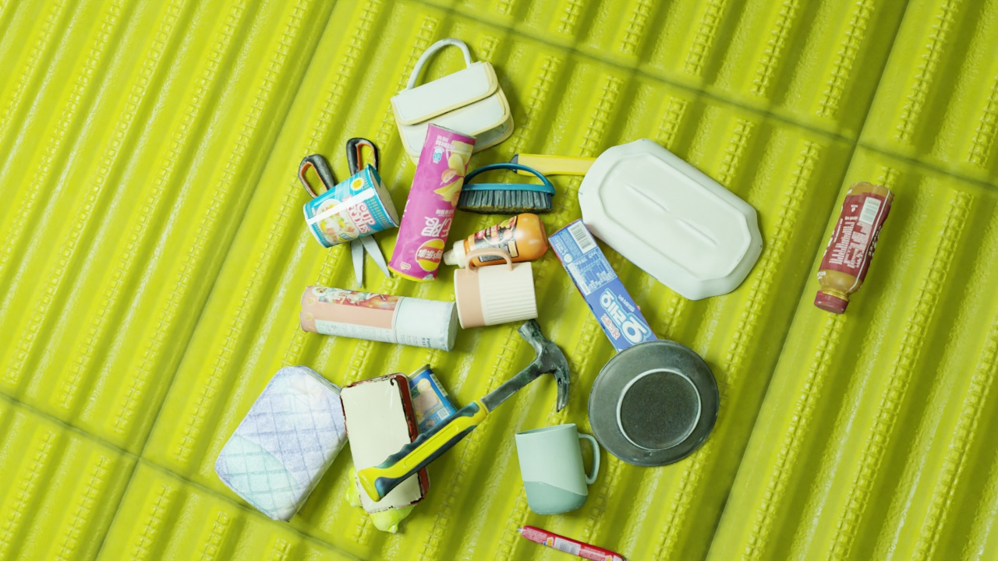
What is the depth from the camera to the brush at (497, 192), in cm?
101.9
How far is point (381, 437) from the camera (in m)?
0.892
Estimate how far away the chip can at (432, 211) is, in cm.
99.0
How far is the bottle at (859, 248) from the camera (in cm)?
95.5
